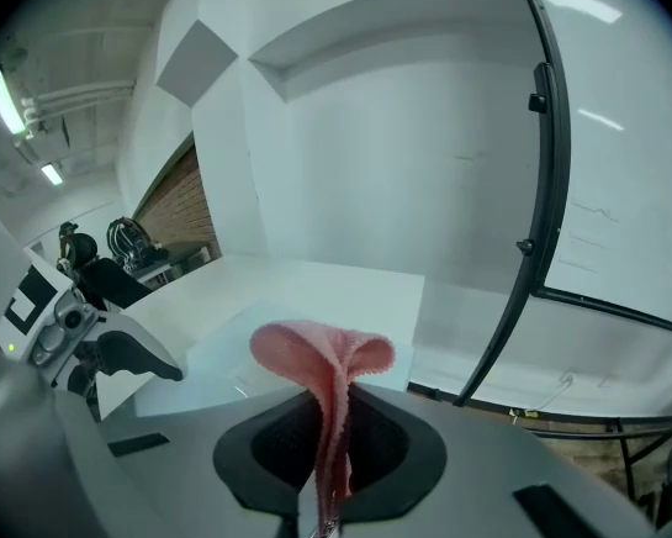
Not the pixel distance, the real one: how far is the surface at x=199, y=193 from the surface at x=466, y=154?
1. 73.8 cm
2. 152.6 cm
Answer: 2.
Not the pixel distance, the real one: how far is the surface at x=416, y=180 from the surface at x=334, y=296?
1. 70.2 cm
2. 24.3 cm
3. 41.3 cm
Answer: 3.
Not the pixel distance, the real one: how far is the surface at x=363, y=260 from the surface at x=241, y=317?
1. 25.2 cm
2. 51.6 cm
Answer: 2.
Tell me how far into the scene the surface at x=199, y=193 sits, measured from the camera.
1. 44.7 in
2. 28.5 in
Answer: 1.
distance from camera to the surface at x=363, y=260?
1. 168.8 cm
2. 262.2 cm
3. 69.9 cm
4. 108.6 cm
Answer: 3.
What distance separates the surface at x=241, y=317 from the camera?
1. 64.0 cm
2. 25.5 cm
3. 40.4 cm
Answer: 2.
